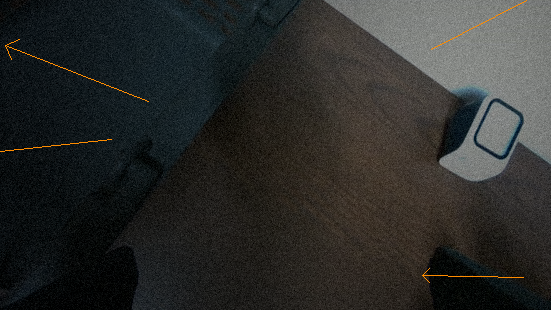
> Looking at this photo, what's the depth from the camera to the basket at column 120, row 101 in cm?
38.5
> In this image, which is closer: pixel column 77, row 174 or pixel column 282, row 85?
pixel column 77, row 174
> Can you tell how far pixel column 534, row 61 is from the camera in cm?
44.8
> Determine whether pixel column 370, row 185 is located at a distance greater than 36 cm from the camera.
yep
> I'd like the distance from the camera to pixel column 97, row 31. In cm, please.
39.8
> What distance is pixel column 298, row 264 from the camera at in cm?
40.2
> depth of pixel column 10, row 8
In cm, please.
36.0
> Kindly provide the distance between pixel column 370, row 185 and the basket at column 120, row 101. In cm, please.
37.1
